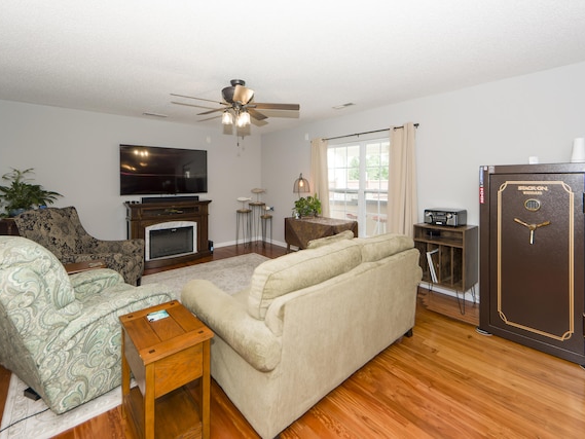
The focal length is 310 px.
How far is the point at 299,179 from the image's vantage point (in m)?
5.49

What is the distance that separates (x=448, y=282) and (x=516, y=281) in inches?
34.4

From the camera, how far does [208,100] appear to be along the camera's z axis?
12.6ft

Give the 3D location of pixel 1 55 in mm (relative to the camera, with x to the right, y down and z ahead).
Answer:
(-2438, -1381, 2621)

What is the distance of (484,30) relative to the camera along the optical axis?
214 centimetres

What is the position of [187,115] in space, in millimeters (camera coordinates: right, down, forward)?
(-1646, -1635, 4860)

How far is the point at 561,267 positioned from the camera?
2314mm

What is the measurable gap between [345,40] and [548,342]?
2851 mm

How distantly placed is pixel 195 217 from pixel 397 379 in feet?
14.3

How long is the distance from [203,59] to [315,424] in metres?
2.85

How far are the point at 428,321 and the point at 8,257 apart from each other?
3.23m

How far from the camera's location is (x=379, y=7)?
1.90m

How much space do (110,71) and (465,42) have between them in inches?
123

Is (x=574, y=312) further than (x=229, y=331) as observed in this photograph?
Yes

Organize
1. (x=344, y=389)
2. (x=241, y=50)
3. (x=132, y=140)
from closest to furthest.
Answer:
(x=344, y=389), (x=241, y=50), (x=132, y=140)

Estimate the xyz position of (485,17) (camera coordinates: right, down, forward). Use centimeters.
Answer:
(127, -132, 199)

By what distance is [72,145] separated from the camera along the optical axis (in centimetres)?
457

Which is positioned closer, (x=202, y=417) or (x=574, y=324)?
(x=202, y=417)

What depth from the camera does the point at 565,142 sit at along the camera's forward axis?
280 cm

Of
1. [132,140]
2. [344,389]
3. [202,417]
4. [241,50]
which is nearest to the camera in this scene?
[202,417]

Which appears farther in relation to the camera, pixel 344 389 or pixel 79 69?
pixel 79 69

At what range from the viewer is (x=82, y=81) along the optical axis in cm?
327

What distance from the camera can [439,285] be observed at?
3.39m
